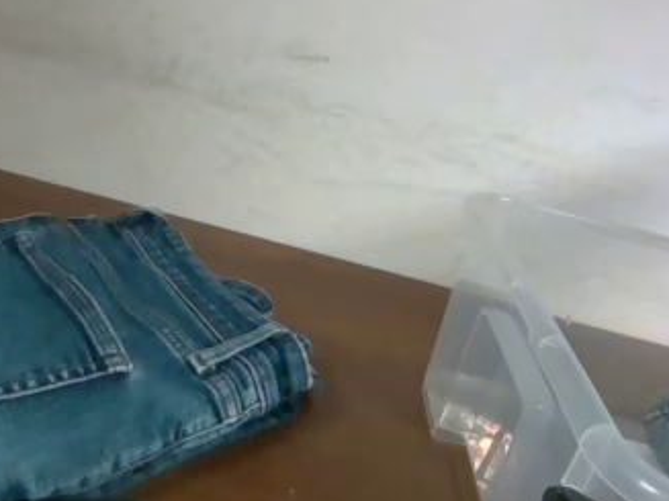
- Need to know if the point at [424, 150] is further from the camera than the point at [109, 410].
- yep
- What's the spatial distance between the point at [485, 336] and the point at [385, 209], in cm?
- 25.4 cm
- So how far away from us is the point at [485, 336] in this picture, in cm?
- 38.6 cm
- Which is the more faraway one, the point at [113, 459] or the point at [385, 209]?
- the point at [385, 209]
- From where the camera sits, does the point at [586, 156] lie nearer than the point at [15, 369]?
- nope
